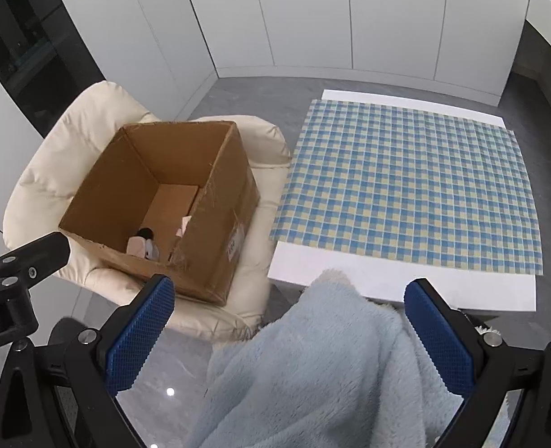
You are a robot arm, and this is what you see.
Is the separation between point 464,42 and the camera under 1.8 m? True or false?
true

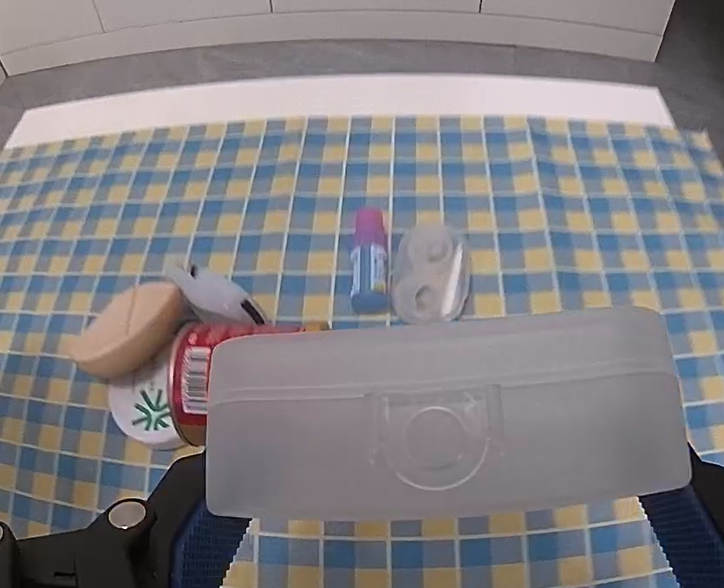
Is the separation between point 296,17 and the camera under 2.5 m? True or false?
true

